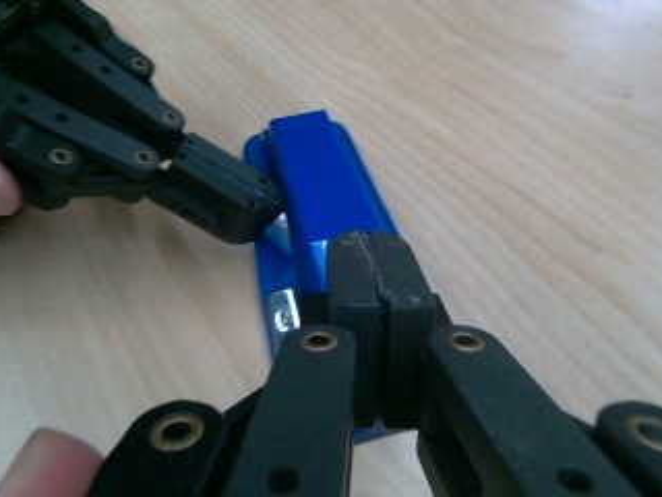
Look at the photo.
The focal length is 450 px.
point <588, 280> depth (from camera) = 0.169 m
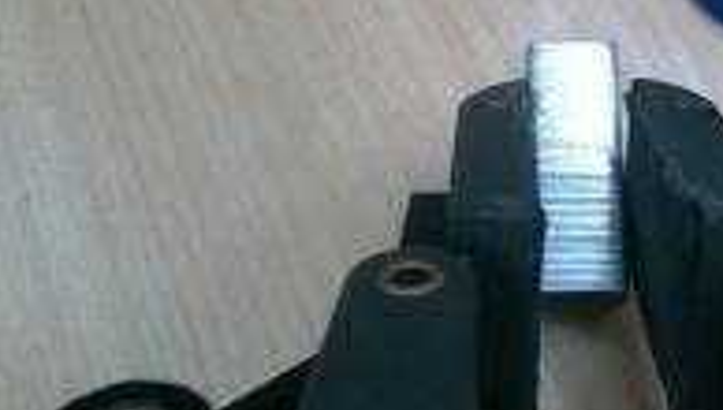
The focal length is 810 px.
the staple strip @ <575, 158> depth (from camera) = 0.094 m
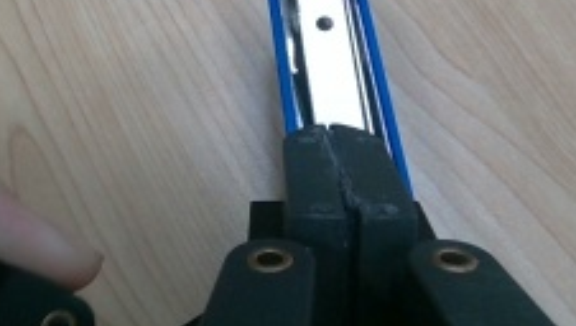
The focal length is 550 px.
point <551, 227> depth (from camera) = 0.150 m
